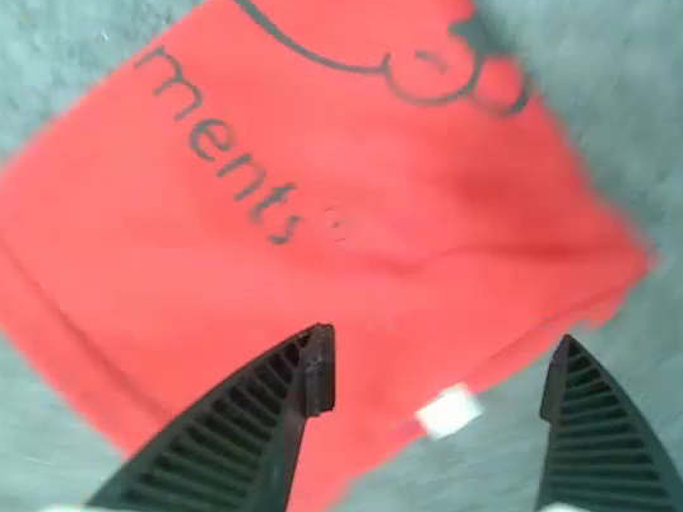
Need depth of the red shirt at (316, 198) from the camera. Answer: 0.197 metres
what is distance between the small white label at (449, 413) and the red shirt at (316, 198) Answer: 0.096 metres
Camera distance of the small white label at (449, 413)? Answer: 0.217 metres
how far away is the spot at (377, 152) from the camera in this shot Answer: 0.192 metres
